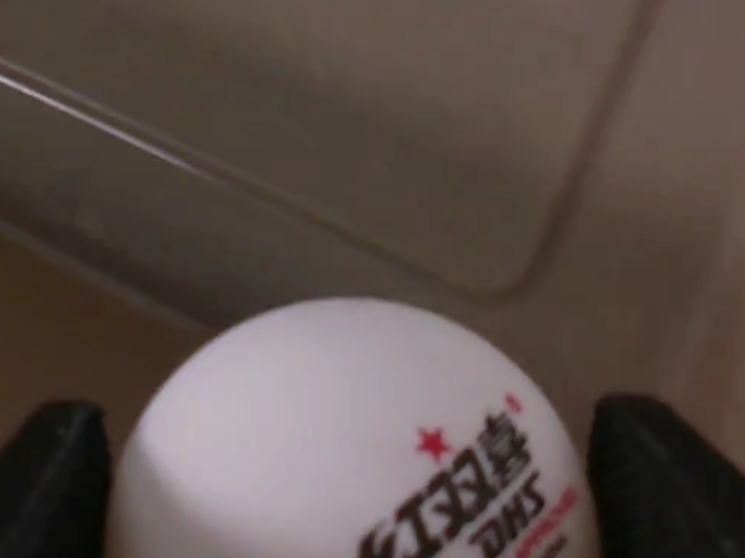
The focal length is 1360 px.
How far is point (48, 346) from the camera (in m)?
0.28
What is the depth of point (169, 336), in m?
0.30
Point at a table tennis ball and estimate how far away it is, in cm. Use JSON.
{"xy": [349, 528], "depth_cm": 9.5}
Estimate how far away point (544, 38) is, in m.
0.28
